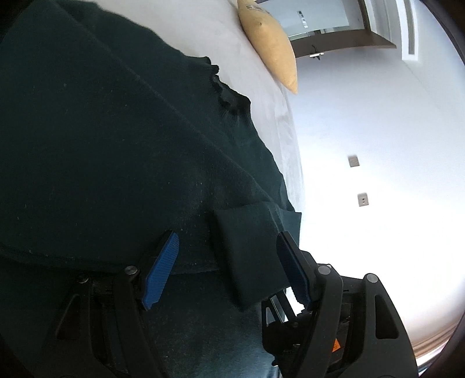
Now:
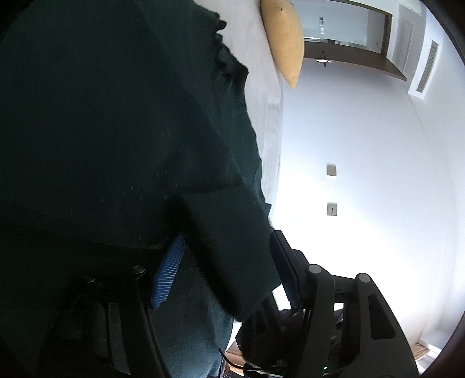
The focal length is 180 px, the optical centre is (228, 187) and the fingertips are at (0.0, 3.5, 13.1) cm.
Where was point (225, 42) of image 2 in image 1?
[221, 79]
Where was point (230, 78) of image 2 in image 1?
[236, 113]
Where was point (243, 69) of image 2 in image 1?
[245, 100]
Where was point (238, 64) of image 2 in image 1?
[239, 96]
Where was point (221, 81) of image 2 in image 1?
[229, 118]
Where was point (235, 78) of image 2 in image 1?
[241, 111]
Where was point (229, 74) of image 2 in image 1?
[234, 110]
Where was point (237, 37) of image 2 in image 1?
[230, 67]
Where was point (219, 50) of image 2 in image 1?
[220, 92]
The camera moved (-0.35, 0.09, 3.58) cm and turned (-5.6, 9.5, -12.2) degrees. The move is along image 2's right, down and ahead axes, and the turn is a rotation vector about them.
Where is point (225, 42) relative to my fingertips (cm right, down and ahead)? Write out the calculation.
In image 1: (221, 79)
Lens distortion: too large to triangulate
Depth by eye ≈ 16.7 cm
Right of the camera ≈ -0.4 cm
Down from the camera ≈ -17.8 cm
Offset = (right, down, depth) - fingertips = (-0.4, -17.8, 16.7) - (0.0, 3.5, 13.1) = (-0.4, -21.3, 3.6) cm
If I closed now, would that point be between the fingertips? no
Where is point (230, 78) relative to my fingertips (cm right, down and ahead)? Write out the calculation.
In image 1: (236, 113)
Lens distortion: too large to triangulate
Depth by eye ≈ 18.9 cm
Right of the camera ≈ 0.3 cm
Down from the camera ≈ -13.1 cm
Offset = (right, down, depth) - fingertips = (0.3, -13.1, 18.9) - (0.0, 3.5, 13.1) = (0.3, -16.6, 5.8) cm
If I closed now, would that point be between the fingertips? no
